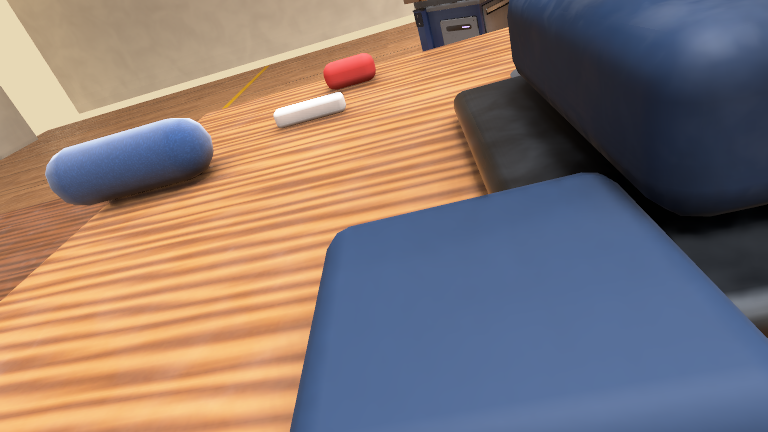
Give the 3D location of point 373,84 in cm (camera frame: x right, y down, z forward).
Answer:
(-2.0, -24.5, 83.6)

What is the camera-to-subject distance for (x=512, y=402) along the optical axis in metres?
0.16

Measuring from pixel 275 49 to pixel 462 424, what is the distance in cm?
798.1

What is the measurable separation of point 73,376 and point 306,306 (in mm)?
185

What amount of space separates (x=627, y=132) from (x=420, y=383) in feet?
0.58

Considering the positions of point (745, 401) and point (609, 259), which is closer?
point (745, 401)

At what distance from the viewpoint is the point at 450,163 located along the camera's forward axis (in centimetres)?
46.9

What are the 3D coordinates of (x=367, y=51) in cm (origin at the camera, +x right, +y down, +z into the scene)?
(-20.1, -200.3, 546.9)

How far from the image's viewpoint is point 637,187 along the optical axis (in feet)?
0.85

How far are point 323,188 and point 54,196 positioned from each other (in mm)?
4247

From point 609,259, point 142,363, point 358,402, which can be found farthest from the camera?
point 142,363

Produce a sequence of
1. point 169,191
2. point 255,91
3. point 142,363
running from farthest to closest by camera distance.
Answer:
point 255,91 → point 169,191 → point 142,363

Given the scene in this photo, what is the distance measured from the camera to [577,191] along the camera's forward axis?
25.6 cm

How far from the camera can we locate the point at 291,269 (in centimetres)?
38.1

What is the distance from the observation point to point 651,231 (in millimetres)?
215

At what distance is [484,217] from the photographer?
26.0 cm

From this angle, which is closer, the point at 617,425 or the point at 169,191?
the point at 617,425

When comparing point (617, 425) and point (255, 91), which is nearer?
point (617, 425)

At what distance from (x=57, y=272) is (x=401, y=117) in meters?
0.46

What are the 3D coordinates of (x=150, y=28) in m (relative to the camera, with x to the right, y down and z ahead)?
(-3.771, -3.028, 7.252)

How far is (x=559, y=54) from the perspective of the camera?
0.33 metres

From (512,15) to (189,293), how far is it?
406mm

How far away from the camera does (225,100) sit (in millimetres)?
5302
